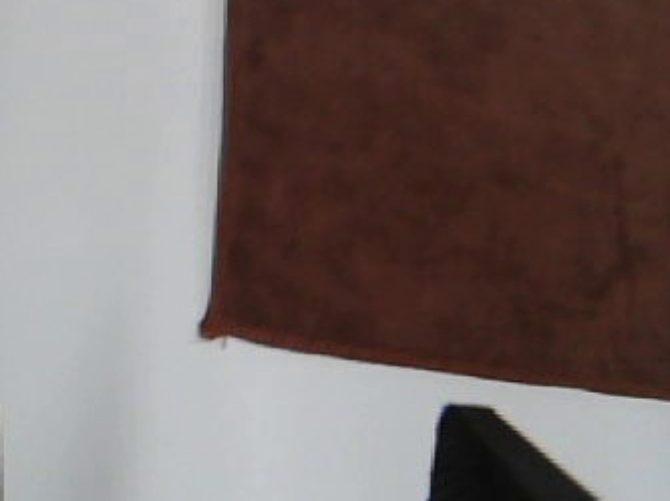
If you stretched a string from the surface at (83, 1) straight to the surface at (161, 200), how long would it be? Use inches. The distance from the surface at (83, 1) to the surface at (161, 200) is 2.8in.
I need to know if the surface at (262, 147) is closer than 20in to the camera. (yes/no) Yes
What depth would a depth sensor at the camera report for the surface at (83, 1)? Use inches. Relative to the camera, the surface at (83, 1) sits at a depth of 12.5in.
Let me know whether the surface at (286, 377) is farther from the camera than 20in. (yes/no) No
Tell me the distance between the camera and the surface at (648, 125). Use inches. The surface at (648, 125) is at a depth of 18.1in.
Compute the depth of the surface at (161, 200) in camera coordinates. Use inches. Seen from the camera, the surface at (161, 200) lies at a depth of 12.4in.
